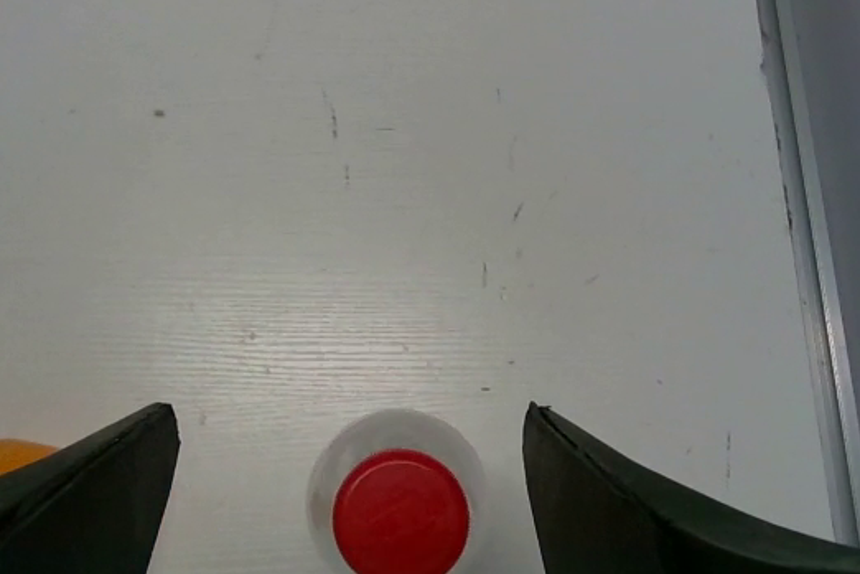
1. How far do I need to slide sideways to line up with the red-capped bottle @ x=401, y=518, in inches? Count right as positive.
0.5
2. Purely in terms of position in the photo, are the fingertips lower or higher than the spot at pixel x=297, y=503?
higher
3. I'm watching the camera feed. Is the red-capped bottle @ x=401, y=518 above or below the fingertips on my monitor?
below
